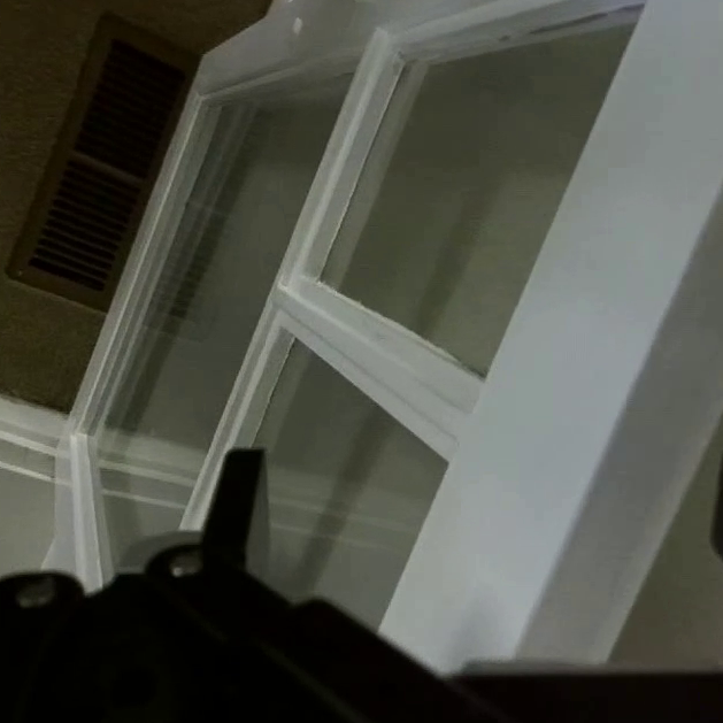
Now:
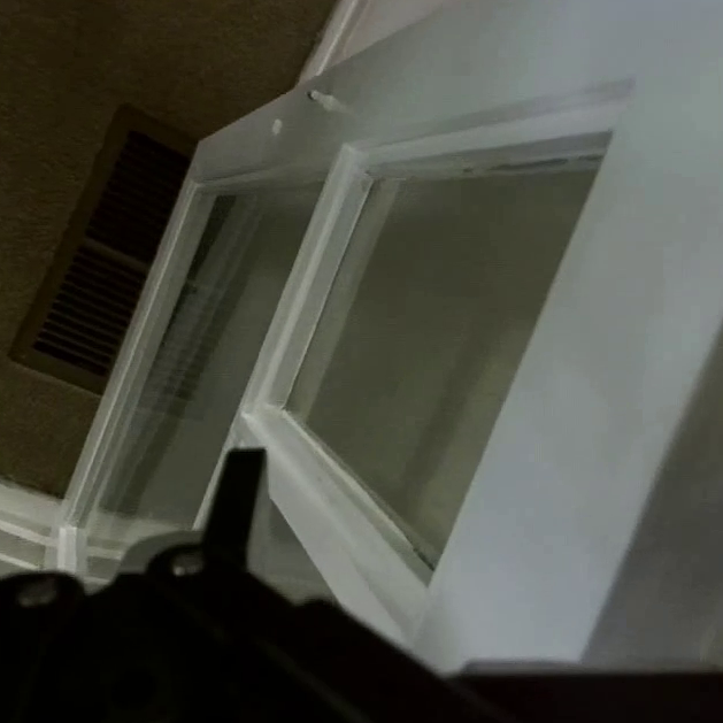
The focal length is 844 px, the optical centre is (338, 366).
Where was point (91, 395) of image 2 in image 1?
[91, 311]
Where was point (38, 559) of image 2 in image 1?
[48, 469]
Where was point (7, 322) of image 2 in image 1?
[2, 239]
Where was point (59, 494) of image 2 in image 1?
[64, 409]
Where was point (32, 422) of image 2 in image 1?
[34, 338]
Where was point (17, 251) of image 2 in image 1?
[8, 167]
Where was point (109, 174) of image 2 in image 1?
[95, 86]
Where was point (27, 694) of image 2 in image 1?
on the gripper
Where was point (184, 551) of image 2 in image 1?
on the gripper
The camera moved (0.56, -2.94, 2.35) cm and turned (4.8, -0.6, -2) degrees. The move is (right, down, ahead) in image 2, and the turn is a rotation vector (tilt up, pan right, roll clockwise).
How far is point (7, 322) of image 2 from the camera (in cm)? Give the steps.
Match in image 1: (2, 239)
Lens distortion: small
Without the rotation = (2, 239) rotated by (-4.8, 0.6, 2) degrees = (19, 300)
Disparity in y = 300 − 322 = -22 px
Pixels from centre = 300 − 366 = -66 px
Depth = (focal length × move down − pixels from centre × move ahead) ÷ disparity = (844 × (-2.94) − (-66) × 2.35) ÷ (-22) = (-2481.36 − (-155.1)) ÷ (-22) = -2326.26 ÷ (-22) = 105.7 cm
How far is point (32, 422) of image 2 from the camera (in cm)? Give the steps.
Match in image 1: (34, 338)
Lens distortion: small
Without the rotation = (34, 338) rotated by (-4.8, 0.6, 2) degrees = (44, 398)
Disparity in y = 398 − 422 = -24 px
Pixels from centre = 398 − 366 = 32 px
Depth = (focal length × move down − pixels from centre × move ahead) ÷ disparity = (844 × (-2.94) − 32 × 2.35) ÷ (-24) = (-2481.36 − 75.2) ÷ (-24) = -2556.56 ÷ (-24) = 106.5 cm
